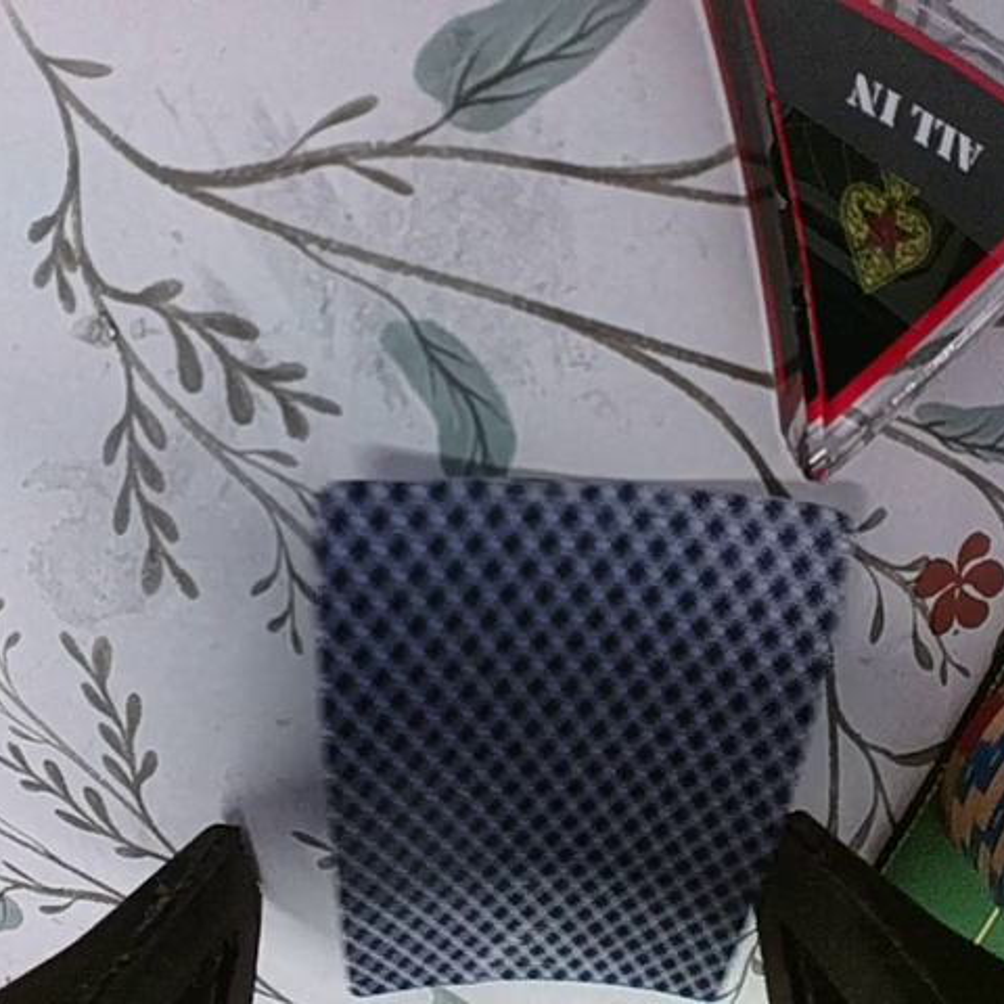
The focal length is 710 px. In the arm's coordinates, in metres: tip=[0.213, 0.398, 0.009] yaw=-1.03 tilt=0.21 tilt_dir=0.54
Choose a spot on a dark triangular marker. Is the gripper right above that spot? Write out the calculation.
Dark triangular marker: at (919, 166)
Where the gripper would land: (506, 862)
Offset right in the image ≈ 0.050 m
Offset up in the image ≈ 0.093 m
Image right, in the arm's axes = (cos(yaw), sin(yaw)) = (cos(-1.03), sin(-1.03)) = (0.515, -0.857)
Image up, in the arm's axes = (-sin(yaw), cos(yaw)) = (0.857, 0.515)
Move = offset right · image right + offset up · image up = 0.050 · (0.515, -0.857) + 0.093 · (0.857, 0.515) = (0.105, 0.005) m
Goal = tip + move = (0.213, 0.398) + (0.105, 0.005) = (0.318, 0.403) m
Distance to move = √(0.105² + 0.005²) = 0.105 m
Lined up (within 0.02 m)? 0.105 ≥ 0.02, so no
